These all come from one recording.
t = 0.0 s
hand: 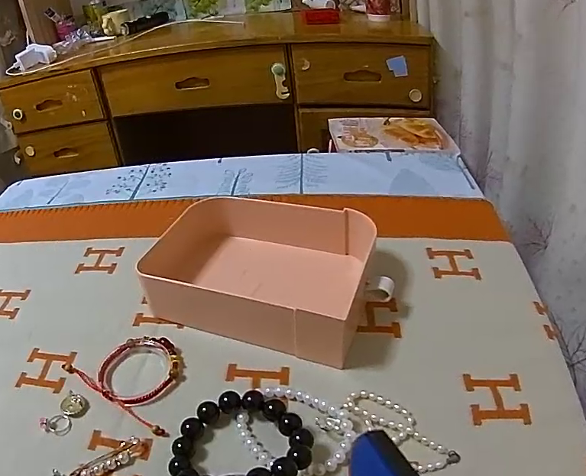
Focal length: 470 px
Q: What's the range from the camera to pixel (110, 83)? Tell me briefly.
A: It's 1.118 meters away.
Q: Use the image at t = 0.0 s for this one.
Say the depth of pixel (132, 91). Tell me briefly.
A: 1.130 meters.
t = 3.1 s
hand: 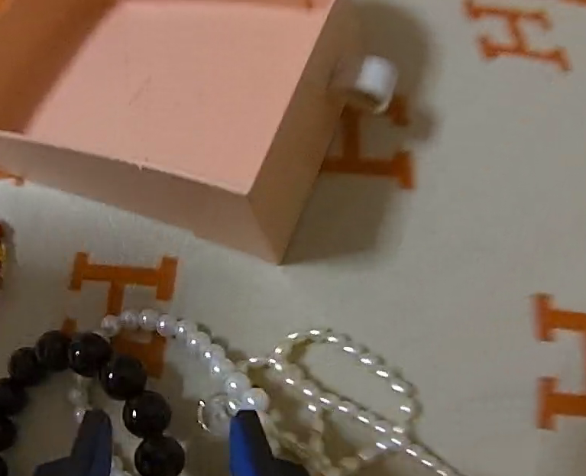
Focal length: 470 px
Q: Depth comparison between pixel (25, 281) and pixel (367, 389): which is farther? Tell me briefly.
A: Pixel (25, 281) sits farther back.
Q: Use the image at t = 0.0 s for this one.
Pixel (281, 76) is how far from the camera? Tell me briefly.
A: 1.087 meters from the camera.
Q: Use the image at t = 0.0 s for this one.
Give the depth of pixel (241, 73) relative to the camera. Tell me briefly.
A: Estimated at 1.091 meters.
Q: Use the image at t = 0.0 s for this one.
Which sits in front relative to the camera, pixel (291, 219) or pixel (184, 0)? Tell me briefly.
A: It looks like pixel (291, 219) is nearer.
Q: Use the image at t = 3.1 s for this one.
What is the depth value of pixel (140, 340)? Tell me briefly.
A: It's roughly 0.156 meters from the lens.
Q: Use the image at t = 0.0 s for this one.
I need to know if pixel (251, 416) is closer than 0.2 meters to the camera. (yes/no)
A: No
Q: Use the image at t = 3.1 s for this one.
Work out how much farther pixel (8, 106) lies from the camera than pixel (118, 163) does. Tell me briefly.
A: 0.075 meters farther.
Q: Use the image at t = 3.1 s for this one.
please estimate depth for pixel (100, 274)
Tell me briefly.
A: Approximately 0.169 meters.
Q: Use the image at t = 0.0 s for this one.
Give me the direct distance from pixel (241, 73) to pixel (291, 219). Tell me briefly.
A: Around 0.772 meters, point to point.
